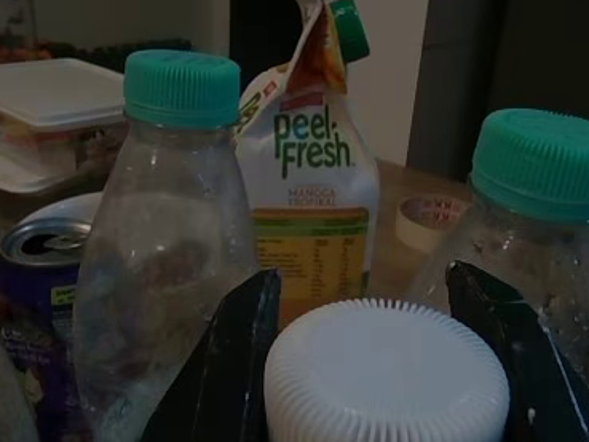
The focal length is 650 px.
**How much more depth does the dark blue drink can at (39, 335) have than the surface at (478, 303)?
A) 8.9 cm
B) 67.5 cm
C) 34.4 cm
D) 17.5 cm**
D) 17.5 cm

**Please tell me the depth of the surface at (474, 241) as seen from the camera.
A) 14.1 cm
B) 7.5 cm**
A) 14.1 cm

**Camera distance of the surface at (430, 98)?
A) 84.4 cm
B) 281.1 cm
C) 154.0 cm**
A) 84.4 cm

